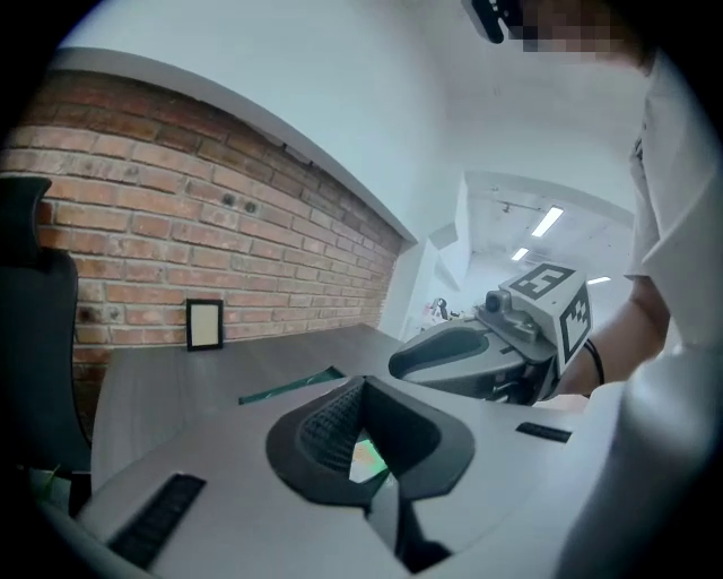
(1) Judge whether the spot at pixel (252,334) lies more than 840 mm away from the camera. Answer in JSON.
Solution: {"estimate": false}
(2) How far back from the lens is the spot at pixel (353,210) in mm? A rough figure will do. Answer in JSON.
Solution: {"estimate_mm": 796}
(3) Pick the nearer of the spot at pixel (340,204) and the spot at pixel (453,230). Answer in JSON.
Solution: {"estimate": "spot at pixel (340,204)"}
(4) Which has the larger distance to the camera, the spot at pixel (359,347) or the spot at pixel (296,343)? Answer in JSON.
Solution: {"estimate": "spot at pixel (359,347)"}
(5) depth of the spot at pixel (390,189)
Answer in mm. A rough figure will do. Answer in JSON.
Solution: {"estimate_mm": 756}
